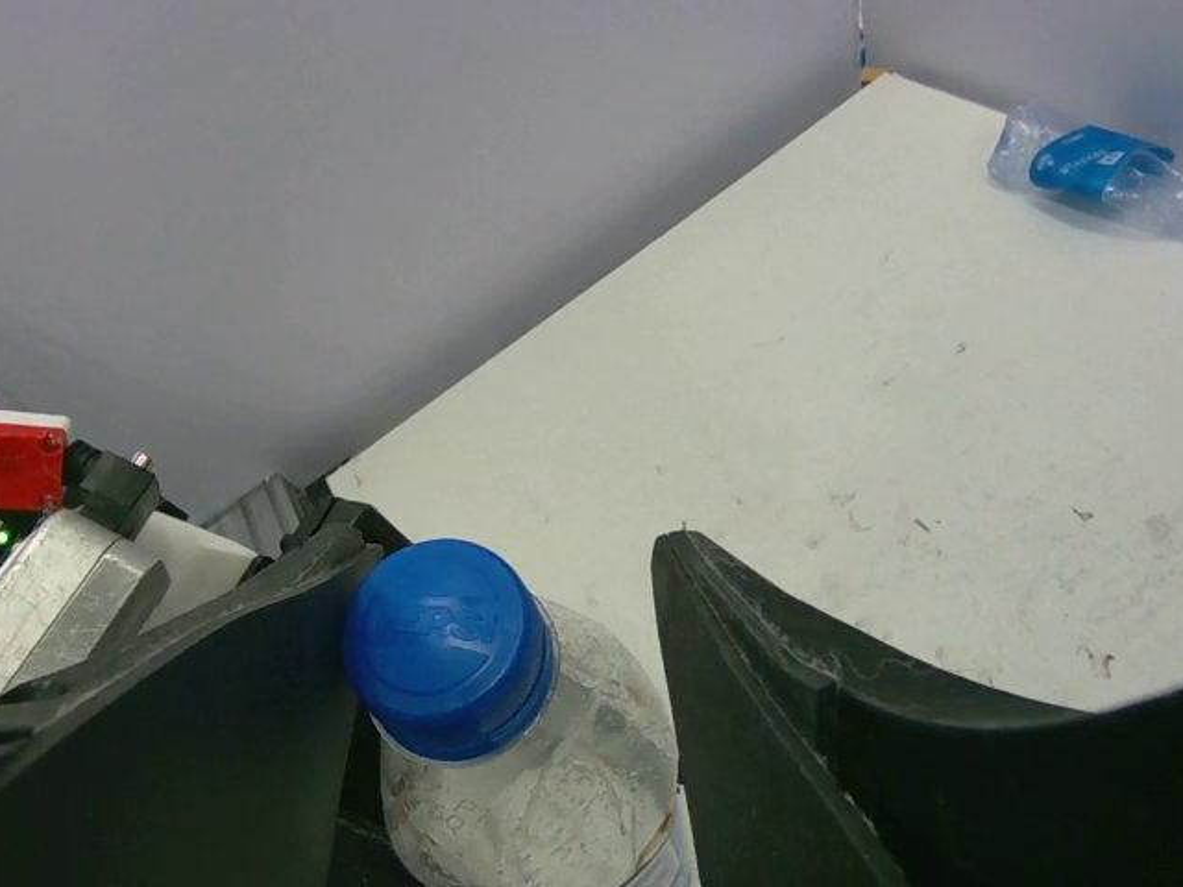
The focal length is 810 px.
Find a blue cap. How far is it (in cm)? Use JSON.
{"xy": [451, 656], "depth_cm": 11.1}
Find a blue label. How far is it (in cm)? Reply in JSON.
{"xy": [1082, 157], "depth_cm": 60.4}
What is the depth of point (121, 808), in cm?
6.1
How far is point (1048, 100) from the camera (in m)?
0.677
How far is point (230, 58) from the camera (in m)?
0.564
